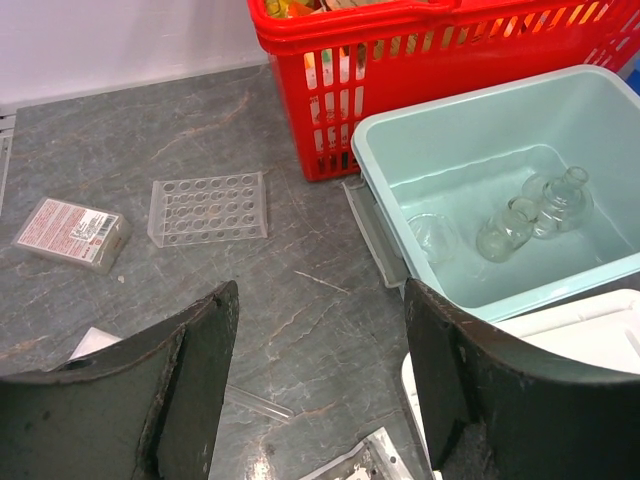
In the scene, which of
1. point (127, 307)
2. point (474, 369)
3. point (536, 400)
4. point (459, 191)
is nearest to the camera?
point (536, 400)

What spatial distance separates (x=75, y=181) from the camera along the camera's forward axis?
0.518 meters

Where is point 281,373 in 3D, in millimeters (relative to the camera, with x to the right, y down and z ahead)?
(-46, 135, 400)

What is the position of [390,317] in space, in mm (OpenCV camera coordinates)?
(70, 83, 428)

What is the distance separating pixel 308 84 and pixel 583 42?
11.40 inches

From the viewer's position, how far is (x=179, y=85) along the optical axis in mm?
605

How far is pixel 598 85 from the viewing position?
0.406 m

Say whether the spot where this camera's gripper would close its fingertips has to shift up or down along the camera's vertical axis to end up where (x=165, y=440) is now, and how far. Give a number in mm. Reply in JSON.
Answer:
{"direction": "down", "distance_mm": 22}

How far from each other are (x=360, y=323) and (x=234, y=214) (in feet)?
0.631

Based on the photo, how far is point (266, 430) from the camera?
1.231 ft

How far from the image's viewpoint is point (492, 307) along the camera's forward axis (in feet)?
0.918

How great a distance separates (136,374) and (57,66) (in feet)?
2.251

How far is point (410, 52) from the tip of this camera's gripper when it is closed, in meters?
0.283

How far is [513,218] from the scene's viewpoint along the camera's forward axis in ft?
1.291

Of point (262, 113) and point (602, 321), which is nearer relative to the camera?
point (602, 321)

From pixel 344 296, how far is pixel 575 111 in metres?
0.334

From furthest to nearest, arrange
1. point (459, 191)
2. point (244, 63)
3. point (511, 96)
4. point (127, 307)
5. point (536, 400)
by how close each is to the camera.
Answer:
1. point (244, 63)
2. point (459, 191)
3. point (127, 307)
4. point (511, 96)
5. point (536, 400)

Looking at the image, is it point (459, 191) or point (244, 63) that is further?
point (244, 63)

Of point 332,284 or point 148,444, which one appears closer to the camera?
point 148,444

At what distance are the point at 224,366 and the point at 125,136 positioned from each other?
53.2 centimetres

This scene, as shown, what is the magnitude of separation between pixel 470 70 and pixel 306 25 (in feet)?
0.620

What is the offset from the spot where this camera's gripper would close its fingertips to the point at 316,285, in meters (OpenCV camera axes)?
(-0.009, 0.031, 0.297)

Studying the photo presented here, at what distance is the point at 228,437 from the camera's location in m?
0.372

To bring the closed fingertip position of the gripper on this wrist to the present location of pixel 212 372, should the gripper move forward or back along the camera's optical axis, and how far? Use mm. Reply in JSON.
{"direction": "back", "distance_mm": 35}

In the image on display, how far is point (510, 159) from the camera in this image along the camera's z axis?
491mm

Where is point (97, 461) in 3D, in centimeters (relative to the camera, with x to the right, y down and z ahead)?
(-3.6, 3.5, 6.1)

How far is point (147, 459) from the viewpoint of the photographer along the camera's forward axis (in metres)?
0.074
